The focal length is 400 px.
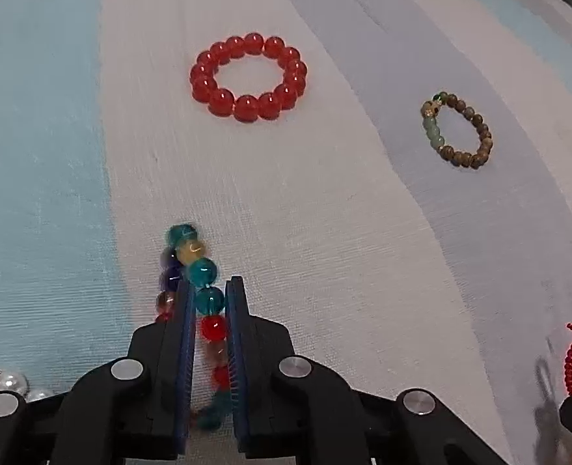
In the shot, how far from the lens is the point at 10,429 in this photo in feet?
0.171

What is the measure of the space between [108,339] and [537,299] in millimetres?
223

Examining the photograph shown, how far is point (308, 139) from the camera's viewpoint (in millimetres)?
210

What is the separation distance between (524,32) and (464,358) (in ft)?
1.434

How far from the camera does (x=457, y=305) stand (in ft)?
0.603

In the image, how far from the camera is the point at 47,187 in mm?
159

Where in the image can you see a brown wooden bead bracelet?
(459,129)

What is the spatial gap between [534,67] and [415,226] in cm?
30.5

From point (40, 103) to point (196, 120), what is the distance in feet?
0.294

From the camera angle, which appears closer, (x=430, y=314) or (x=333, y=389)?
(x=333, y=389)

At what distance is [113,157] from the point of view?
176 mm

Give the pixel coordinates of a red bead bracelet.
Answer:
[248, 77]

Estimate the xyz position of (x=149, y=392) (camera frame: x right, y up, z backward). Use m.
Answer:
(-0.026, -0.033, -0.074)

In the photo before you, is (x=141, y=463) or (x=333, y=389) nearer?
(x=333, y=389)

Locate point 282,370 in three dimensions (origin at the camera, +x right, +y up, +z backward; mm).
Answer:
(0, -29, -80)

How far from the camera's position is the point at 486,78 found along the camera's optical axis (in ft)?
0.974

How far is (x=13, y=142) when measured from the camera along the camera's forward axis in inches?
6.53

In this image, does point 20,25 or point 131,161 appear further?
point 20,25

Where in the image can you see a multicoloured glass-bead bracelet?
(195, 269)

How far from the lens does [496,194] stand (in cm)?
22.7
